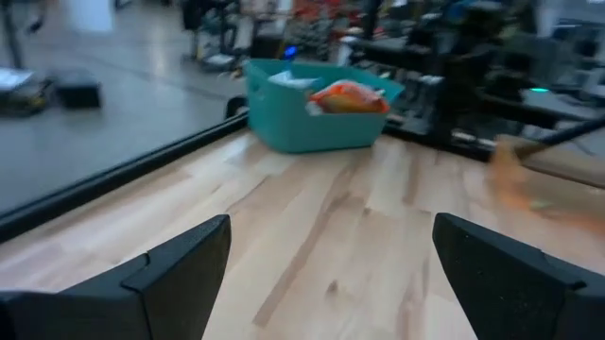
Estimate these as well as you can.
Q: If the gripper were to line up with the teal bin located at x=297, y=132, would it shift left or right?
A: For the teal bin, it's left.
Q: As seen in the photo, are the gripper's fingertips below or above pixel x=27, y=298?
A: The gripper's fingertips appear above pixel x=27, y=298 in the photo.
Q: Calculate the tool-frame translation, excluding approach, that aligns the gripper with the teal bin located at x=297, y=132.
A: It's 2.4 centimetres left and 5.2 centimetres down.
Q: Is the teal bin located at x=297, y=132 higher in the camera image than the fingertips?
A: Yes.
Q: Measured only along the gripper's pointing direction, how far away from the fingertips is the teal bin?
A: About 39.0 centimetres along the axis.
